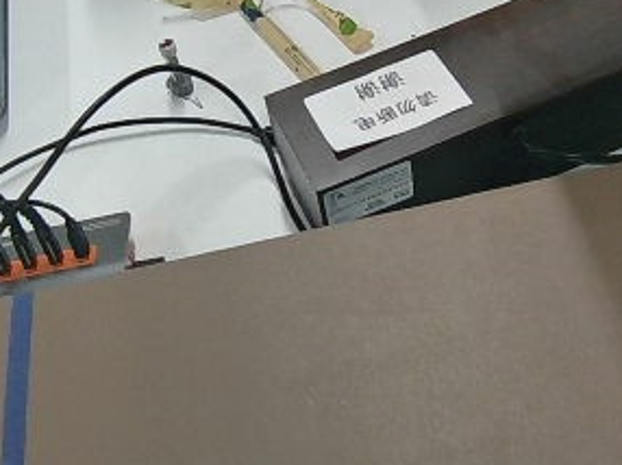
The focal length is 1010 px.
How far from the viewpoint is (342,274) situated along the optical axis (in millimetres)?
436

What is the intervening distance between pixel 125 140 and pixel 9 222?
142 mm

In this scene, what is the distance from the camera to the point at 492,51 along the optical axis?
1.824 feet

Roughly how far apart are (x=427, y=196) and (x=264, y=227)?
0.103m

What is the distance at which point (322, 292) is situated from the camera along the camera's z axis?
43.2cm

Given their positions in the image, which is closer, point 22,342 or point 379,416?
point 379,416

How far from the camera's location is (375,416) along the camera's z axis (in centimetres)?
39.4

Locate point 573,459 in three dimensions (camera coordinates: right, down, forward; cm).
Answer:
(9.6, 8.3, 37.2)

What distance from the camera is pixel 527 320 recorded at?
410 millimetres

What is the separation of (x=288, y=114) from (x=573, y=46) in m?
0.161

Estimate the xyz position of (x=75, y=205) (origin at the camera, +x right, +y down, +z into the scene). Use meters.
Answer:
(-0.146, -0.017, 0.623)

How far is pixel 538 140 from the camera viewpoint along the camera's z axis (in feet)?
1.800

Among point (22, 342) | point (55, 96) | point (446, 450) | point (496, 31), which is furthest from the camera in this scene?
point (55, 96)

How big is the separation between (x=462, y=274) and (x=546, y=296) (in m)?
0.036

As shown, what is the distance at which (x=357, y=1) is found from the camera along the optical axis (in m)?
0.700

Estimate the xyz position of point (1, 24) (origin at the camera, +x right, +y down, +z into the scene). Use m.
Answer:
(-0.219, -0.147, 0.704)

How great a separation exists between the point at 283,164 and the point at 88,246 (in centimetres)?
12.1

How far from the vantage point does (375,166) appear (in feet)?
1.700

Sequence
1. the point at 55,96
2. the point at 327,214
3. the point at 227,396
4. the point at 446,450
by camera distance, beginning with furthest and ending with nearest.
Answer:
the point at 55,96 → the point at 327,214 → the point at 227,396 → the point at 446,450

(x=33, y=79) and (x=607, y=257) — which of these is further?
(x=33, y=79)

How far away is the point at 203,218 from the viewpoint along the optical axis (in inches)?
23.68

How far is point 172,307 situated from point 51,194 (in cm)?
22.7

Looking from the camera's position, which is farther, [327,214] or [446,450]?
[327,214]
